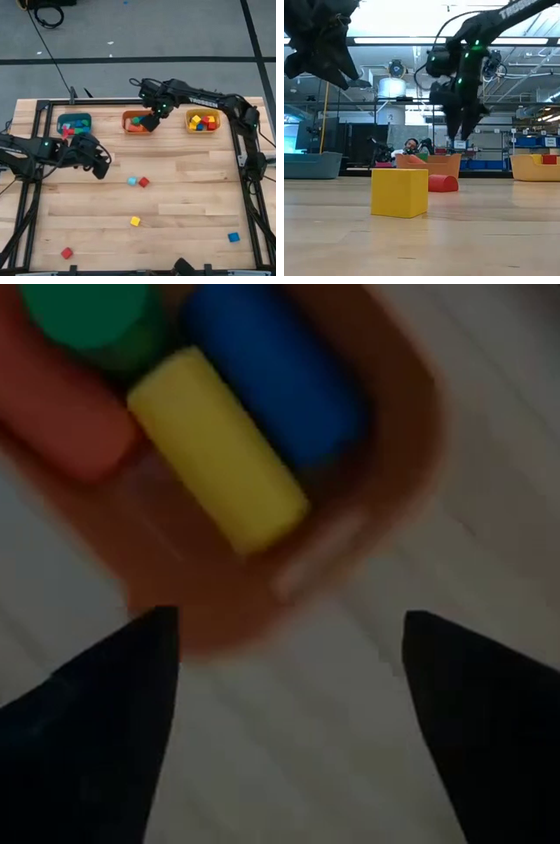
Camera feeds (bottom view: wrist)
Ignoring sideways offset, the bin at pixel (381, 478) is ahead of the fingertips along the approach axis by 0.06 metres.
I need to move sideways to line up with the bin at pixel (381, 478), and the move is 0.03 metres to the right.
